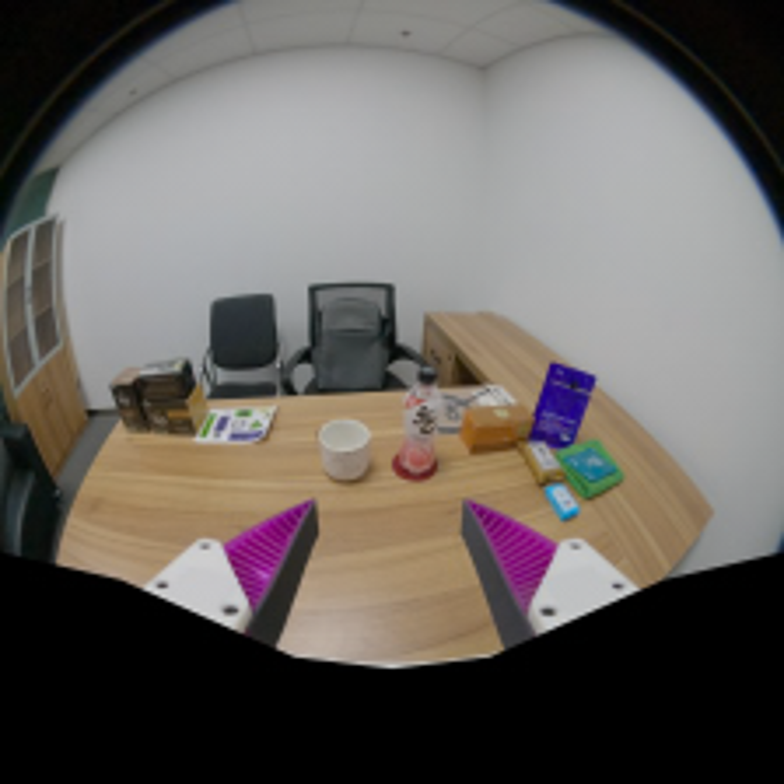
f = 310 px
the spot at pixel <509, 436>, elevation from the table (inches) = 1.6
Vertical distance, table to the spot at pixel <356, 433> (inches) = 2.6
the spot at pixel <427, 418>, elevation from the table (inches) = 5.5
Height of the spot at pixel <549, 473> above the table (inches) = 1.1
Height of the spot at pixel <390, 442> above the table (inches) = 0.0
